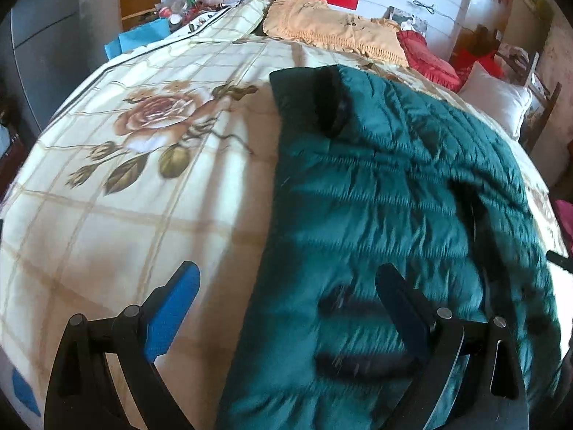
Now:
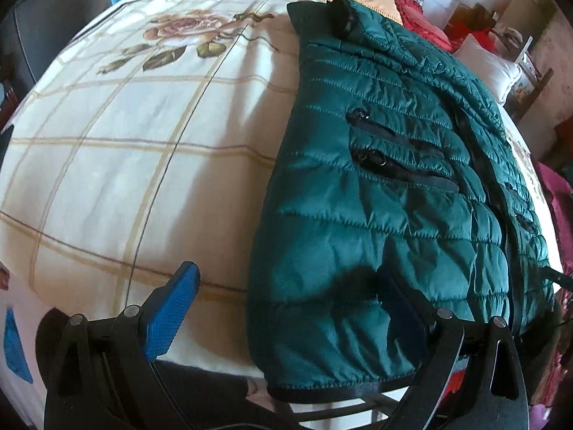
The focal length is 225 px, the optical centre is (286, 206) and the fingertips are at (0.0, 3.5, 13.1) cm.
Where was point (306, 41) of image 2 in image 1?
[285, 146]
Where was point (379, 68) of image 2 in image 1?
[381, 174]
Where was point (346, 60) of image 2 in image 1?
[335, 178]
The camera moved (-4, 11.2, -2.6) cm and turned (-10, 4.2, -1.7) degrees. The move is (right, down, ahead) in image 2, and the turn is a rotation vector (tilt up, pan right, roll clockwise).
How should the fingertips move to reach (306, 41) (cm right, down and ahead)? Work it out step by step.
Match in image 1: (285, 146)
Lens distortion: too large to triangulate
Depth ≈ 23.0 cm
Right of the camera ≈ 2.5 cm
Down from the camera ≈ -21.0 cm
From the fingertips = (right, down, depth) − fingertips = (2.5, -21.0, 23.0) − (0.0, 3.5, 13.1) = (2.5, -24.5, 9.9) cm
Between the fingers? no
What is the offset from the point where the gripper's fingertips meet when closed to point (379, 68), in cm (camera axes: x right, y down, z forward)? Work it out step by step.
Match in image 1: (381, 174)
Lens distortion: too large to triangulate
Depth ≈ 22.6 cm
Right of the camera ≈ 11.7 cm
Down from the camera ≈ -17.3 cm
From the fingertips = (right, down, depth) − fingertips = (11.7, -17.3, 22.6) − (0.0, 3.5, 13.1) = (11.7, -20.8, 9.5) cm
Between the fingers? no
